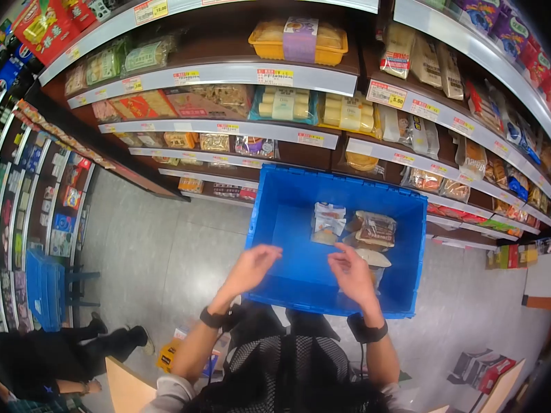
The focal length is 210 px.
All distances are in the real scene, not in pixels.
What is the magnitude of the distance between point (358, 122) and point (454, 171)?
13.75 inches

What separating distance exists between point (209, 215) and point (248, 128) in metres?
1.077

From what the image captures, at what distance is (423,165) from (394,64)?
32.4 centimetres

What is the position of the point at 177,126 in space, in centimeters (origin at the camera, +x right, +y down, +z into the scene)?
(-29.0, -24.2, 55.2)

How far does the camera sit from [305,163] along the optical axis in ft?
2.267

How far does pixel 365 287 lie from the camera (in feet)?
1.188

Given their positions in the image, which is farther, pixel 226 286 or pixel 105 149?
pixel 105 149

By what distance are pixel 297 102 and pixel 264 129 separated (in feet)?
0.363

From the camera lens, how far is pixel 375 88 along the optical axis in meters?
0.295

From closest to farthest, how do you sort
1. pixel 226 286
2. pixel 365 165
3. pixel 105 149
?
pixel 226 286 < pixel 365 165 < pixel 105 149

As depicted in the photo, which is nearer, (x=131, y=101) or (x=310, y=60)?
(x=310, y=60)

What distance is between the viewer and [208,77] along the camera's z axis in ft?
1.278

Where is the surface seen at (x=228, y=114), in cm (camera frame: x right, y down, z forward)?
(-11.8, -23.9, 50.2)

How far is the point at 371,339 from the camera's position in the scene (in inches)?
12.95

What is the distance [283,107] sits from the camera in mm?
456

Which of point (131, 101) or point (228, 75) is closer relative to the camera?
point (228, 75)

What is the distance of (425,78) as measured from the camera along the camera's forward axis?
0.848 feet

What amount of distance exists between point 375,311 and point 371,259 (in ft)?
1.549

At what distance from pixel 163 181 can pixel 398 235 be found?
1.390 meters

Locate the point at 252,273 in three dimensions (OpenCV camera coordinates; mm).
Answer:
(-42, 126, 384)

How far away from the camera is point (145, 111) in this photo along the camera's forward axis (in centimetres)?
50.2

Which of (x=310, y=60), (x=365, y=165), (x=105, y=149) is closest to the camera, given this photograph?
(x=310, y=60)

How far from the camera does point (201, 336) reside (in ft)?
1.087
